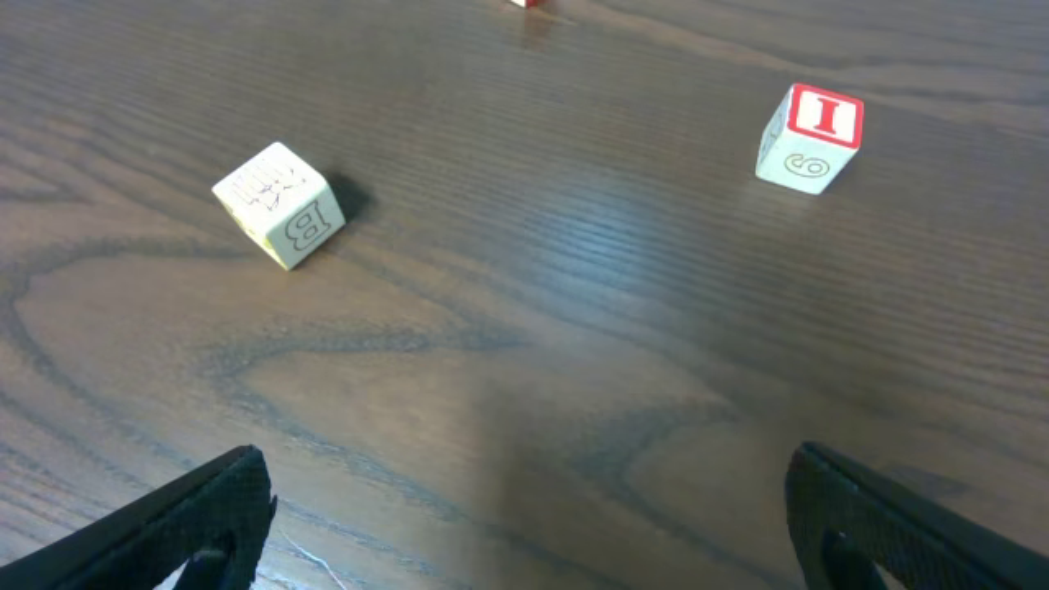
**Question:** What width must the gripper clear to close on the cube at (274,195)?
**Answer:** 3.3 cm

